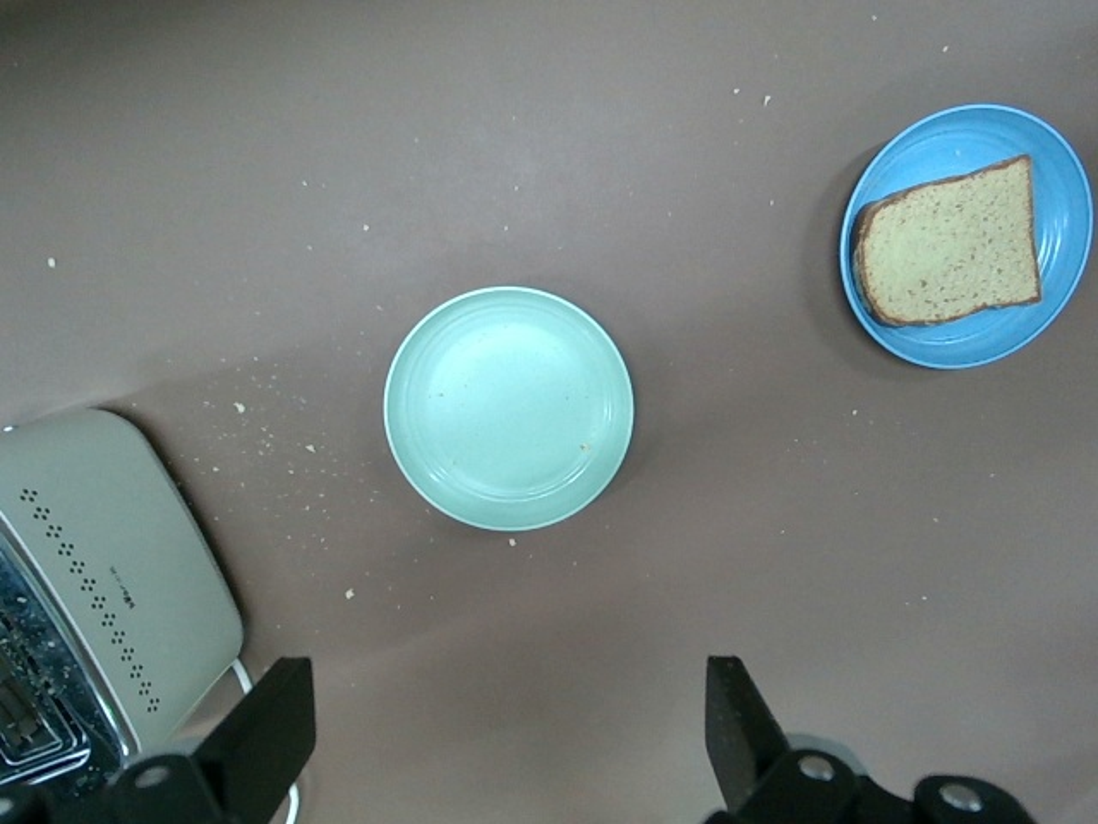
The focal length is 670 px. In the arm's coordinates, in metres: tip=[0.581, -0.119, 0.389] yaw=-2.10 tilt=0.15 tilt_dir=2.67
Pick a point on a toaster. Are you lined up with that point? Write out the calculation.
Toaster: pixel (120, 618)
Going straight down, the gripper lands at: (537, 381)
Error right in the picture ≈ -0.275 m
Error up in the picture ≈ -0.127 m
Picture right, in the arm's axes = (cos(yaw), sin(yaw)) = (cos(-2.10), sin(-2.10)) = (-0.505, -0.863)
Picture up, in the arm's axes = (-sin(yaw), cos(yaw)) = (0.863, -0.505)
Move = error right · picture right + error up · picture up = -0.275 · (-0.505, -0.863) + (-0.127) · (0.863, -0.505) = (0.029, 0.301) m
Goal = tip + move = (0.581, -0.119) + (0.029, 0.301) = (0.610, 0.182) m
Distance to move = √(0.029² + 0.301²) = 0.302 m
Lined up (within 0.02 m)? 0.302 ≥ 0.02, so no
